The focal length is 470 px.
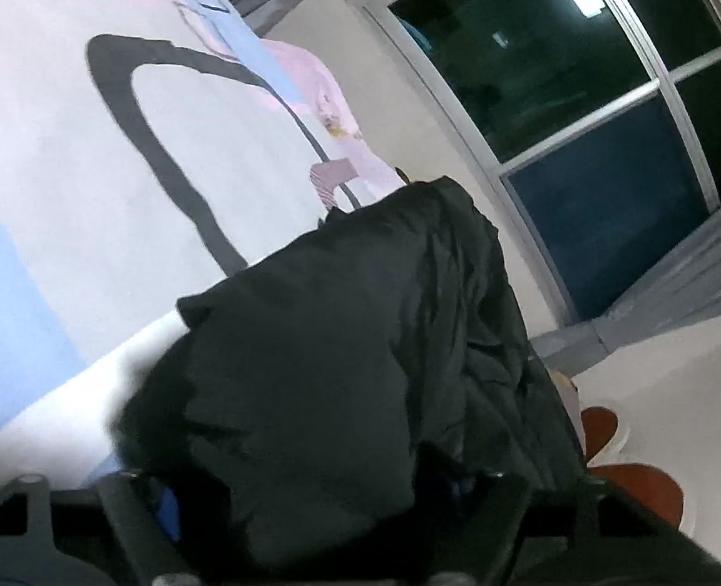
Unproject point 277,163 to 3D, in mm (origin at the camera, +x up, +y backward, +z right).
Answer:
(91, -315, -56)

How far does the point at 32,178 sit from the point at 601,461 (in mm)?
1987

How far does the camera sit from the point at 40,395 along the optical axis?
0.321ft

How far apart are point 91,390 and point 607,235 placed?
201.0 cm

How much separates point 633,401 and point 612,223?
81.9 cm

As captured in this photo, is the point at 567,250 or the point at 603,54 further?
the point at 567,250

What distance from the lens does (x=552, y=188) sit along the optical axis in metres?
1.730

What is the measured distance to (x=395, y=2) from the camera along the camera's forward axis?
151.7 centimetres

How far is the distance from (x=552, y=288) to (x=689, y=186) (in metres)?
0.805

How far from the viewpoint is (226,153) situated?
254 mm

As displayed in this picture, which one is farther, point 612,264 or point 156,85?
point 612,264

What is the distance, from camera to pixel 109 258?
0.140 m

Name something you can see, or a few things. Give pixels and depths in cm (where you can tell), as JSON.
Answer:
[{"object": "bed", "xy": [14, 179], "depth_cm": 11.5}, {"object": "dark window", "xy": [576, 104]}, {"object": "black jacket", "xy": [327, 367]}]

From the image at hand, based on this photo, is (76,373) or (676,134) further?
(676,134)

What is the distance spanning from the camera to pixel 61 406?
0.101m

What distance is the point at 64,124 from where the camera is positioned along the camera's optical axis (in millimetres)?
145

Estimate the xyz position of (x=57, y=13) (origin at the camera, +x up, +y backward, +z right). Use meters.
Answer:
(0.149, -0.169, -0.147)

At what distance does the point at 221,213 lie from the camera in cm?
21.5
